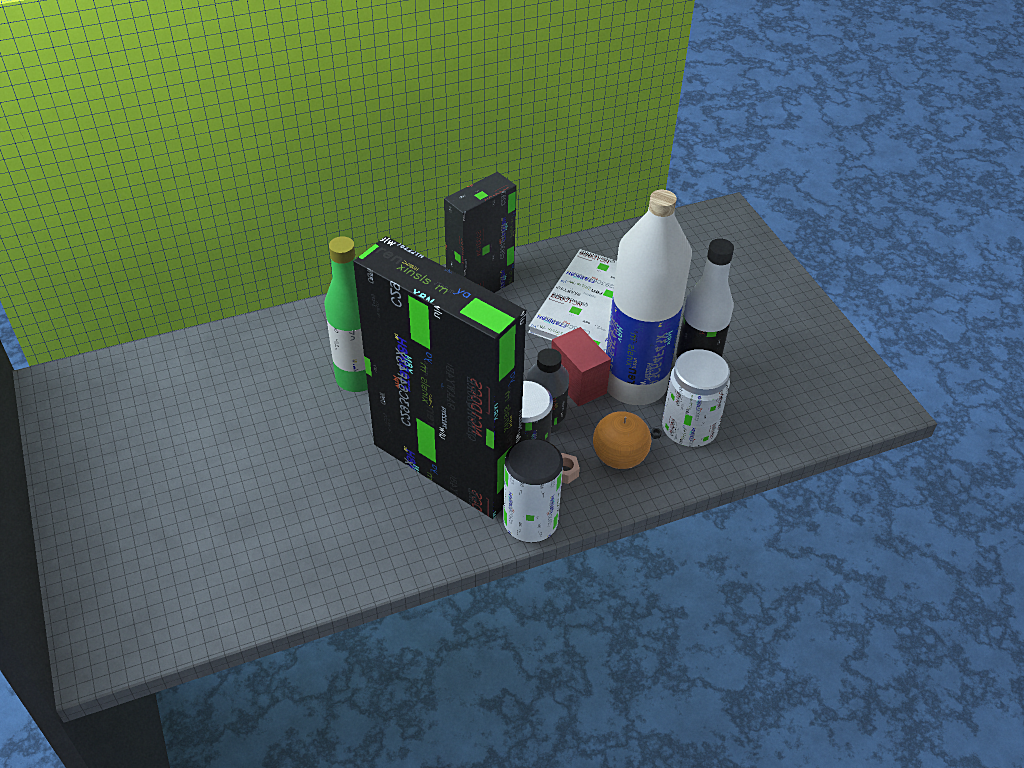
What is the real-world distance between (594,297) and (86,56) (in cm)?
76.1

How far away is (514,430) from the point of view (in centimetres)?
125.5

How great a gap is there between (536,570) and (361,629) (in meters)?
0.375

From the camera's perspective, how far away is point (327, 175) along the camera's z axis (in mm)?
1740

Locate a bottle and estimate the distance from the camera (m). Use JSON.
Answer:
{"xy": [709, 304], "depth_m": 1.367}

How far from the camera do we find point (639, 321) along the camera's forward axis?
1349mm

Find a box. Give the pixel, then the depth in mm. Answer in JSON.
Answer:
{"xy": [482, 232], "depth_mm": 1498}

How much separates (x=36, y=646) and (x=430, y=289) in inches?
21.85

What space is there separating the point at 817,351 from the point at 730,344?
0.397 ft

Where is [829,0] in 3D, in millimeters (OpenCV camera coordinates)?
(1121, -1354, 3880)

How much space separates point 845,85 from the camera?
3514 millimetres

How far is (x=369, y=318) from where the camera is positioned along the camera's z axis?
1.226m

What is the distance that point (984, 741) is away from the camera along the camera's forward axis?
6.675 feet

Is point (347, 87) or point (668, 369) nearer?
point (668, 369)

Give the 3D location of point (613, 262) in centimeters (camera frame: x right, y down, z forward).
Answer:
(15.1, -18.1, 163.2)

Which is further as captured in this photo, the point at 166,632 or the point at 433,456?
the point at 433,456

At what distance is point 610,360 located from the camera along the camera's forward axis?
56.14 inches

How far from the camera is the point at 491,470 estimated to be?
126.2cm

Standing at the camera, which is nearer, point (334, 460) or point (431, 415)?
point (431, 415)
